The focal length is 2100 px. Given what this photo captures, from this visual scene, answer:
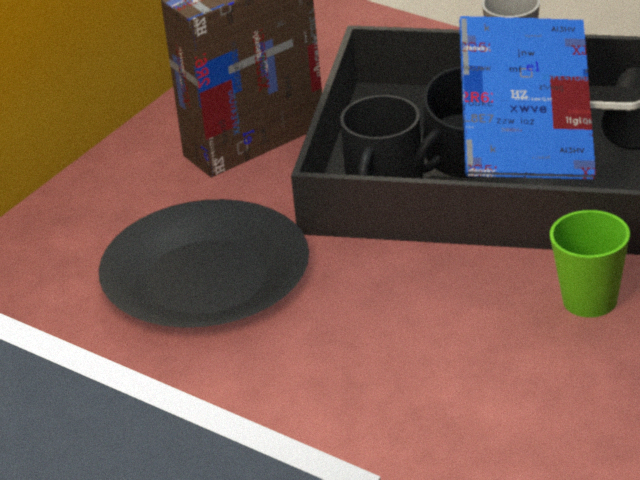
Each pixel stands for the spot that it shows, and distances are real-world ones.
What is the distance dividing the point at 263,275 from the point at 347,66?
0.34 metres

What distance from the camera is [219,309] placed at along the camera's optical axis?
6.911 feet

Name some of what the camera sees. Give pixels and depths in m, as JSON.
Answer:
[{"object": "book", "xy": [526, 98], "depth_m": 2.195}, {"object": "cup", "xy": [589, 260], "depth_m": 2.000}]

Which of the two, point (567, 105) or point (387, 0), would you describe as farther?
point (387, 0)

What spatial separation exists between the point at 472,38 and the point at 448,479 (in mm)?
549

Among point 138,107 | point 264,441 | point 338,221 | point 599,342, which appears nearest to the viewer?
point 264,441

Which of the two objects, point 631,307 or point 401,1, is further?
point 401,1

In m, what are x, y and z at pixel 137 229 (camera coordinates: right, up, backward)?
(-0.191, 0.011, -2.199)

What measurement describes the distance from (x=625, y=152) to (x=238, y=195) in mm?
420

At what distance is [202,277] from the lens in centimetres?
215.1

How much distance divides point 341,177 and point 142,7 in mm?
509

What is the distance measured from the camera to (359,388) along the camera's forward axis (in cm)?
199.8

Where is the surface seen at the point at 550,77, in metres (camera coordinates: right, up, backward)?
(0.242, 0.171, -2.210)

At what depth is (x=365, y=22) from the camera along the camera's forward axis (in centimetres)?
254.2

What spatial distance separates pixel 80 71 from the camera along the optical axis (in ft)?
8.15

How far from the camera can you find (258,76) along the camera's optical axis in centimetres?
227.4

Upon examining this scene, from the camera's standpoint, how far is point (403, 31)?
237.5cm

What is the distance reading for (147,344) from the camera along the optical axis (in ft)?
6.82
